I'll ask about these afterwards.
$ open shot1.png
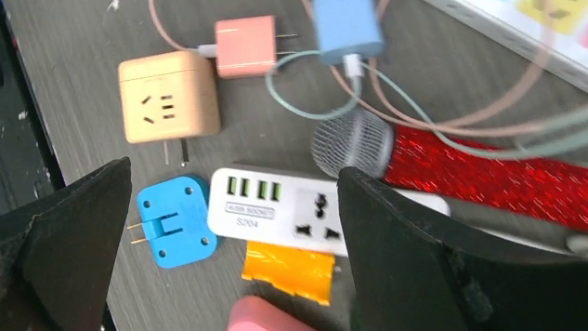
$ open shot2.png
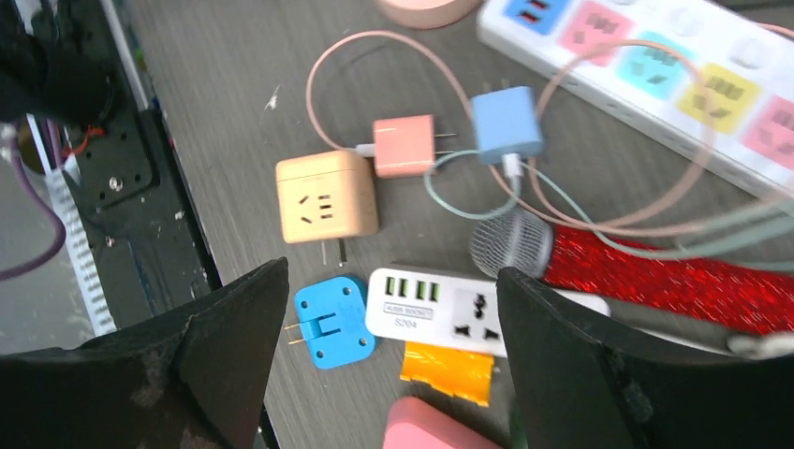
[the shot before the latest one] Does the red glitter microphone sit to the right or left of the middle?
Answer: Right
